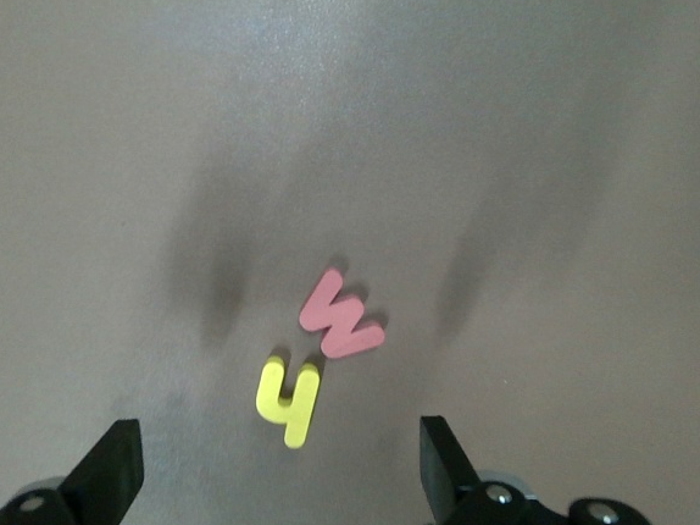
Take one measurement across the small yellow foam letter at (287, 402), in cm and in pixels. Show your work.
True span ≈ 2.3 cm
Endpoints: (256, 395), (312, 408)
Span in the image = √((312 − 256)² + (408 − 395)²) = 57 px
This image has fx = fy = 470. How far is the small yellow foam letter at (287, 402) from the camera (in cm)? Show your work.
Depth = focal length × true span / span in the image = 470 × 2.3 / 57 = 19.0 cm
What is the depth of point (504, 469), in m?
0.203
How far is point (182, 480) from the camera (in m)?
0.200
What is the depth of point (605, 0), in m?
0.177
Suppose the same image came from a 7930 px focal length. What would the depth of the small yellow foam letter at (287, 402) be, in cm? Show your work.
Depth = focal length × true span / span in the image = 7930 × 2.3 / 57 = 320.0 cm
